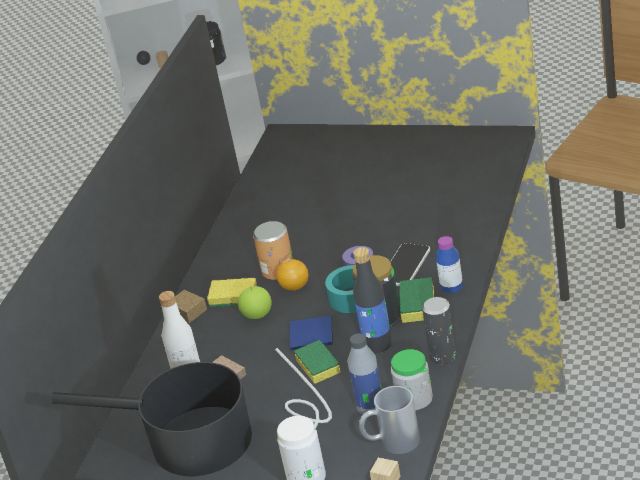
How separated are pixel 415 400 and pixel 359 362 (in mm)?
135

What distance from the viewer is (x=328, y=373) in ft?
10.43

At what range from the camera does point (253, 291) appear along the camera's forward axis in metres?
3.35

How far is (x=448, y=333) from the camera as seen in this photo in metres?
3.12

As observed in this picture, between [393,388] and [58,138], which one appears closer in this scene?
[393,388]

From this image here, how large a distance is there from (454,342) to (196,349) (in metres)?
0.51

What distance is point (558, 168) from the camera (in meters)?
4.35

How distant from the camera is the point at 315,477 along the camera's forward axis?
2918 mm

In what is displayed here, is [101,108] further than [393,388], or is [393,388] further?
[101,108]

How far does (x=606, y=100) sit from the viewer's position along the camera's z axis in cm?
459.7

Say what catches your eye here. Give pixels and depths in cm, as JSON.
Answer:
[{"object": "can", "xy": [272, 247], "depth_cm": 343.0}, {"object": "box", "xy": [190, 305], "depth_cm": 340.7}]

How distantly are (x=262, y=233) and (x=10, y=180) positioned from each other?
96.34 inches

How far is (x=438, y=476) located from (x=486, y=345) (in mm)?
389

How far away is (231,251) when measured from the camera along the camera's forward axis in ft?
11.82

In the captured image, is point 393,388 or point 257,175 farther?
point 257,175

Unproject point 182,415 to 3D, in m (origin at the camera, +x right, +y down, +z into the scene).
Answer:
(-0.271, 0.346, 3.158)

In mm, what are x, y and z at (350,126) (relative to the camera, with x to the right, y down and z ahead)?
(75, -280, 3962)

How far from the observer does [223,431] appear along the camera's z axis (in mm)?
2976
